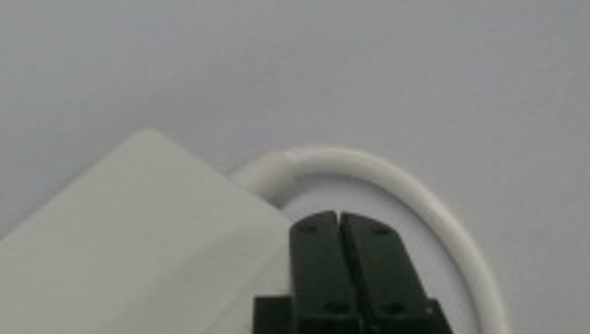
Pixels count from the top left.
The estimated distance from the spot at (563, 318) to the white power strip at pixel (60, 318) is 11 cm.
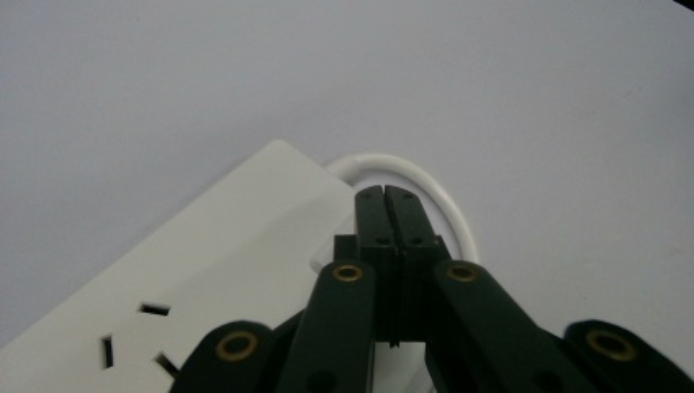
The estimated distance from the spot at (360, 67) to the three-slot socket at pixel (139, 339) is 17 cm.
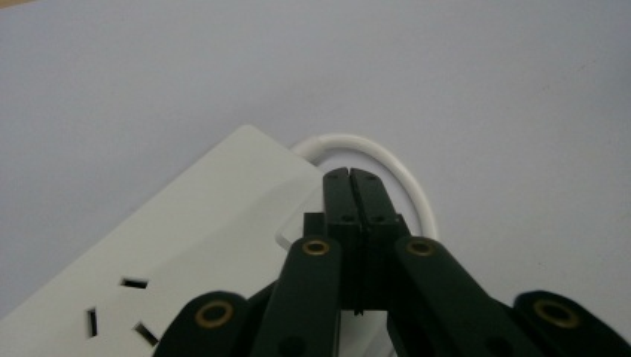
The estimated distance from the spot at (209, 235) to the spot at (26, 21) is 20 cm.
